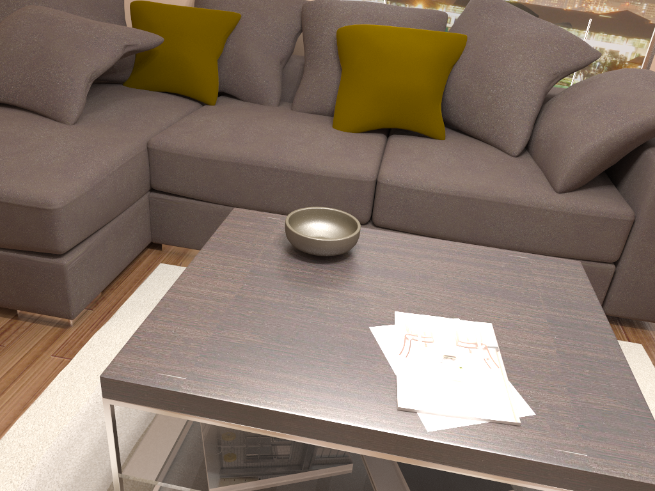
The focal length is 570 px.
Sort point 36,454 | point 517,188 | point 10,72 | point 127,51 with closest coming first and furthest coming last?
point 36,454, point 517,188, point 10,72, point 127,51

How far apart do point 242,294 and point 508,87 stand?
1.75 metres

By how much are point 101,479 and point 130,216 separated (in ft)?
3.80

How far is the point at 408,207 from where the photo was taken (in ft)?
7.67

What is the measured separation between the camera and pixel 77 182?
200cm

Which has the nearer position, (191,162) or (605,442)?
(605,442)

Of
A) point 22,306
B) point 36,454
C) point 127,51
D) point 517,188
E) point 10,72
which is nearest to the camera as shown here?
point 36,454

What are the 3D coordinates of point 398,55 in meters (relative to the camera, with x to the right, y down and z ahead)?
(0.33, -0.89, 2.65)

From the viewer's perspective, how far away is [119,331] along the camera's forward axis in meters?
2.11

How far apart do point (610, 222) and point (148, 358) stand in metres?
1.84

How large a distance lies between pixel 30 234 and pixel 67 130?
590 mm

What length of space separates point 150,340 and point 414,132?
1992 mm

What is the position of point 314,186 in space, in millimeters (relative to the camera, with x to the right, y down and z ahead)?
(-55, -247, 2364)

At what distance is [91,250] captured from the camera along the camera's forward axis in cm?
213

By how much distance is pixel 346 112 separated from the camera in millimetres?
2706

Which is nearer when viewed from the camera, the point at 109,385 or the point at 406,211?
the point at 109,385

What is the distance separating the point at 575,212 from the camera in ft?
7.31

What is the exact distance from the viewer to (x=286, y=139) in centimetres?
250

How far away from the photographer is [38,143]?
2170 mm

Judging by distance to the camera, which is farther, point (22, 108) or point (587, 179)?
point (22, 108)

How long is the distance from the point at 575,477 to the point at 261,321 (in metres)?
0.72

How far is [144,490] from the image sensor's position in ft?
5.03

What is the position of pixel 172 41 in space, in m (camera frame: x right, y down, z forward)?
(-0.80, -1.06, 2.94)
